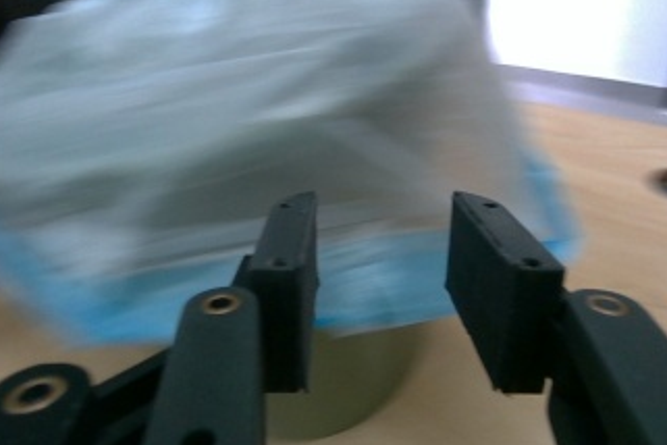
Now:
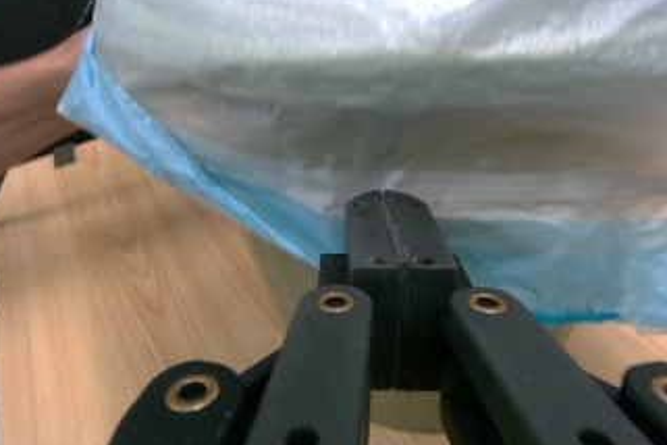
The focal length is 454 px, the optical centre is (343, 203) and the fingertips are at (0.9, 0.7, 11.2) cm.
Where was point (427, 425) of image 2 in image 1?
[322, 429]
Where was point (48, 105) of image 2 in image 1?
out of view
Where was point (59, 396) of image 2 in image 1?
out of view
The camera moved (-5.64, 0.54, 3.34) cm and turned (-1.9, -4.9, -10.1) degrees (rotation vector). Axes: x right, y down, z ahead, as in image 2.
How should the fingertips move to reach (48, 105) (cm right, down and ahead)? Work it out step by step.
In image 1: out of view, so can't triangulate
Depth by eye ≈ 28.3 cm
Right of the camera ≈ -18.6 cm
Down from the camera ≈ -6.2 cm
Offset = (right, down, depth) - fingertips = (-18.6, -6.2, 28.3) - (0.9, 0.7, 11.2) = (-19.5, -6.9, 17.1) cm
Between the fingers? no
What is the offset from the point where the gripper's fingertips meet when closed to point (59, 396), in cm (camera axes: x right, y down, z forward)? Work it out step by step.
In image 1: out of view, so can't triangulate
Depth by eye ≈ 25.6 cm
Right of the camera ≈ -16.3 cm
Down from the camera ≈ 11.0 cm
Offset = (right, down, depth) - fingertips = (-16.3, 11.0, 25.6) - (0.9, 0.7, 11.2) = (-17.2, 10.3, 14.4) cm
Between the fingers? no
